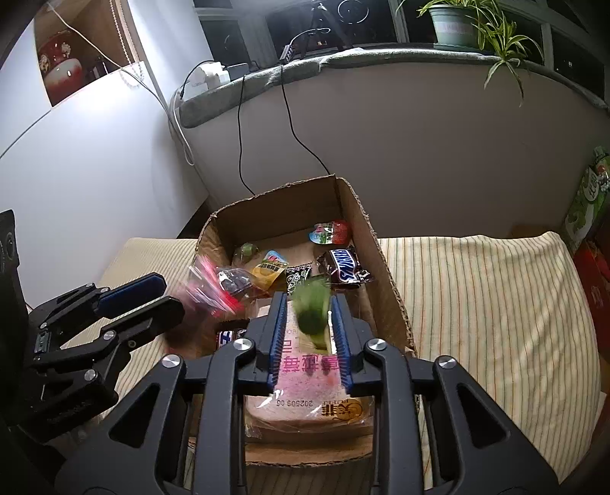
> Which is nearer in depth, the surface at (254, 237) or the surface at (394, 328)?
the surface at (394, 328)
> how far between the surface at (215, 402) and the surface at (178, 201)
about 68.8 centimeters
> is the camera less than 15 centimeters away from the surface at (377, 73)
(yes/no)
no
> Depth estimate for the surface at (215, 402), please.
about 5.0 centimeters
